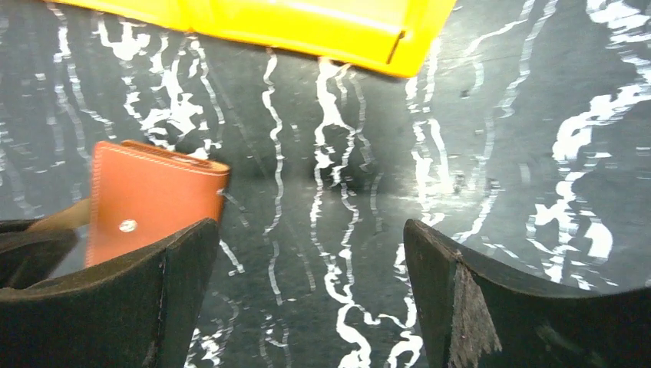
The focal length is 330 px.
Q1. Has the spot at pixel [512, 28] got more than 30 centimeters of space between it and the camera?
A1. no

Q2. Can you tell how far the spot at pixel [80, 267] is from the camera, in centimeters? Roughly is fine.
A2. 26 centimeters

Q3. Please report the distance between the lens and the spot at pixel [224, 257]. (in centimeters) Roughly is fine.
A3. 25 centimeters

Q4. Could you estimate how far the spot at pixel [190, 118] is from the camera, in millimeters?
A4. 220 millimeters

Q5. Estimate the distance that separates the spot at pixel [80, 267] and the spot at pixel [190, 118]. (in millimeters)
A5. 158 millimeters

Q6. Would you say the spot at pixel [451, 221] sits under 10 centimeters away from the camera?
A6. no

